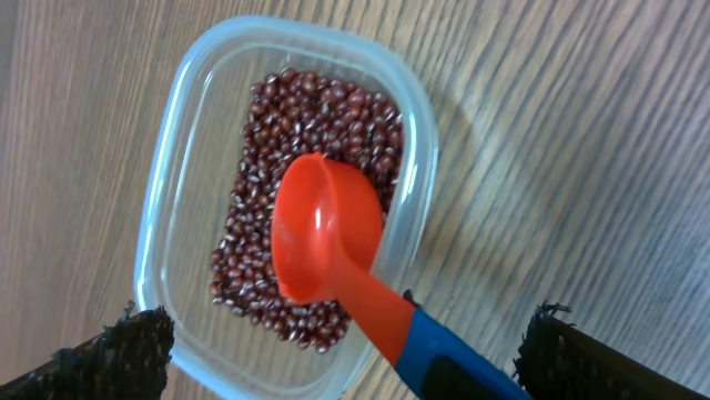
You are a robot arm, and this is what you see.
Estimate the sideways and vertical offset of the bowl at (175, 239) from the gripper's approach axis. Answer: left: 0.087 m / down: 0.020 m
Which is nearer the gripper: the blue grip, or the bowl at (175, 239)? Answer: the blue grip
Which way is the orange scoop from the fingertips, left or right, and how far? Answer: left: 0.004 m
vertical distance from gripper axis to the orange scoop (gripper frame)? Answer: up: 0.003 m
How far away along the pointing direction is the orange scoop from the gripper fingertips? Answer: ~0.051 m
